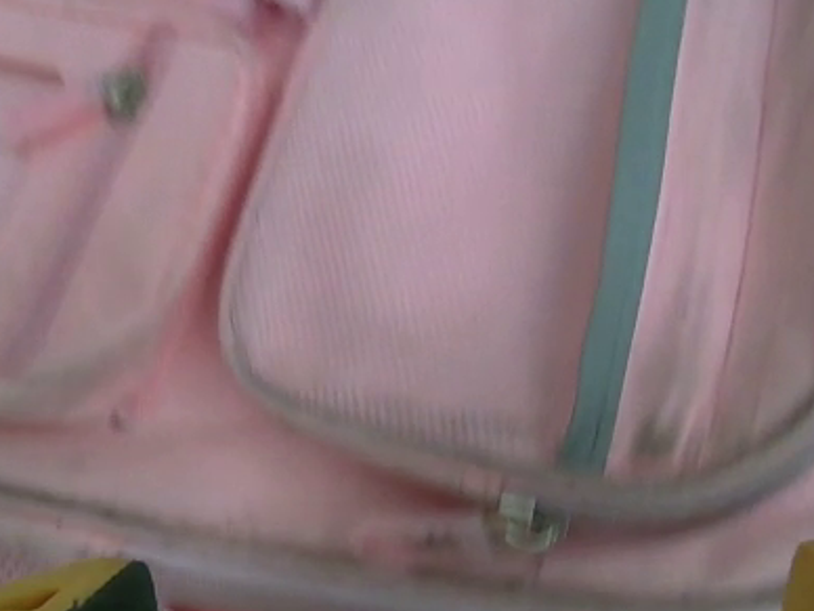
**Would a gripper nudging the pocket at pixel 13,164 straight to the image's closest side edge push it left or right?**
Left.

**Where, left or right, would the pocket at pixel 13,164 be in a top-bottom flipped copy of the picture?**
Left.

